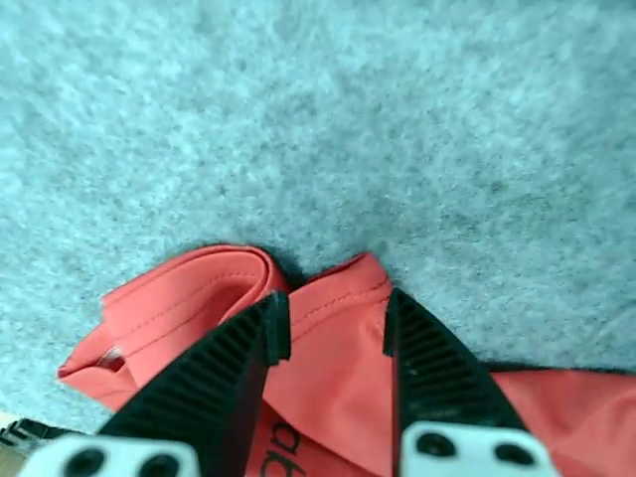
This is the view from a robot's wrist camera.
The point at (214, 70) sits 12 cm from the camera.
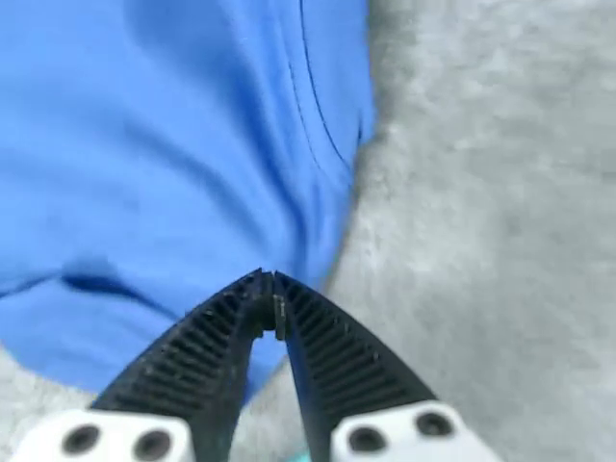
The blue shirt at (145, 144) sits 16 cm from the camera.
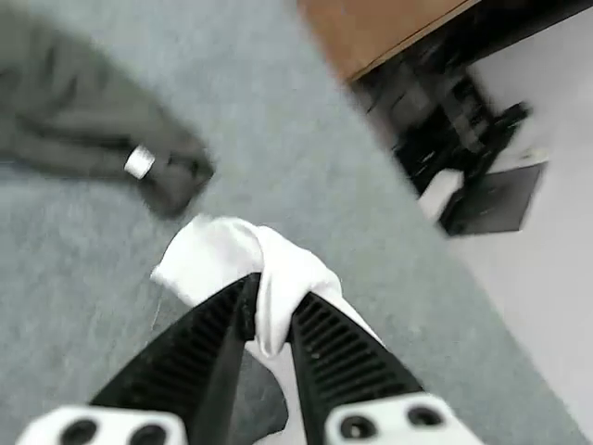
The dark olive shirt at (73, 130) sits 30 cm from the camera.
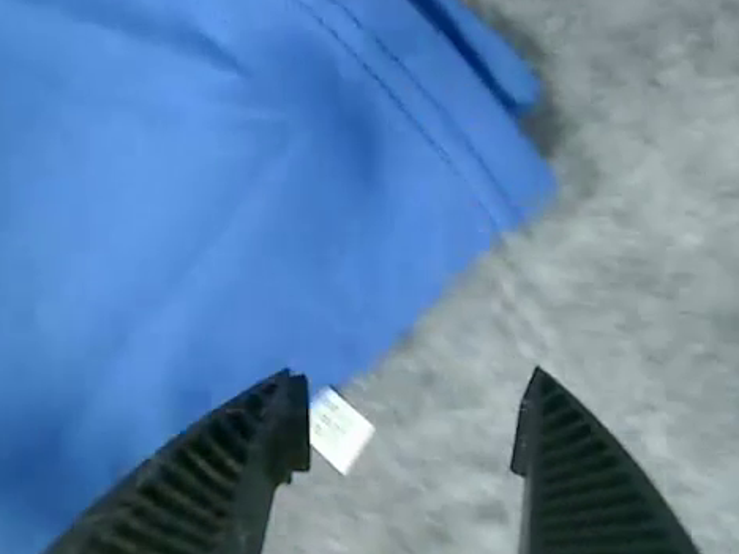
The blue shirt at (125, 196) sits 19 cm from the camera.
